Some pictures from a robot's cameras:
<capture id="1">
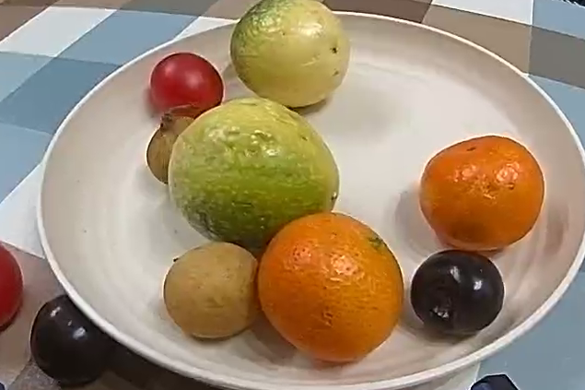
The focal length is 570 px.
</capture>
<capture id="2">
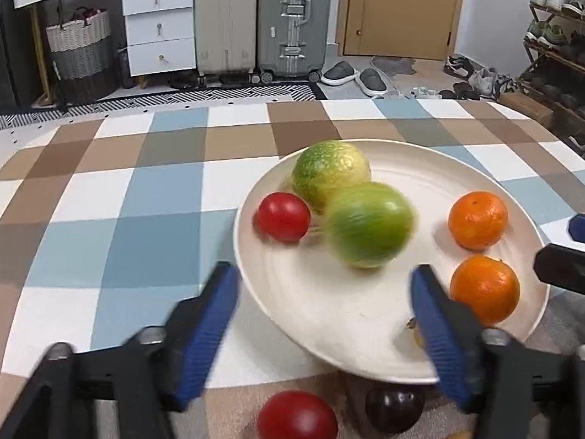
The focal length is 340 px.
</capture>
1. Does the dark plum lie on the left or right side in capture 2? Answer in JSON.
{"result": "right"}
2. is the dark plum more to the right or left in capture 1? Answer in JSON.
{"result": "left"}
